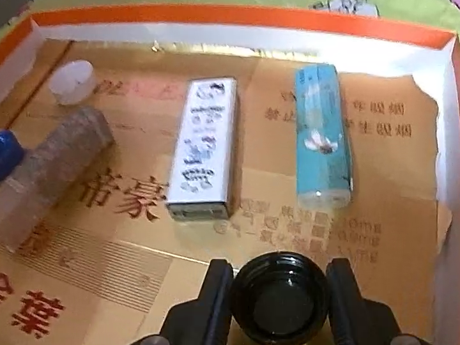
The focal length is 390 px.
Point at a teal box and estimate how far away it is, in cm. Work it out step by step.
Position in the image: (321, 136)
Edges: (295, 137), (346, 136)
Size in pixels = sqrt((346 - 295)**2 + (137 - 136)**2) = 51 px
True size ~ 2.3 cm
Distance from the camera = focal length * true size / size in pixels = 390 * 2.3 / 51 = 17.6 cm
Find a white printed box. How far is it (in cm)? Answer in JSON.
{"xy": [204, 149], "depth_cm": 16.8}
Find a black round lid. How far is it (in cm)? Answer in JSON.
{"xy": [280, 308], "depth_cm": 11.3}
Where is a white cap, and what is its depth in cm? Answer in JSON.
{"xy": [73, 82], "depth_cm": 21.1}
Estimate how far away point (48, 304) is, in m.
0.132
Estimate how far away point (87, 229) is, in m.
0.158
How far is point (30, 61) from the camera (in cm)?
24.5
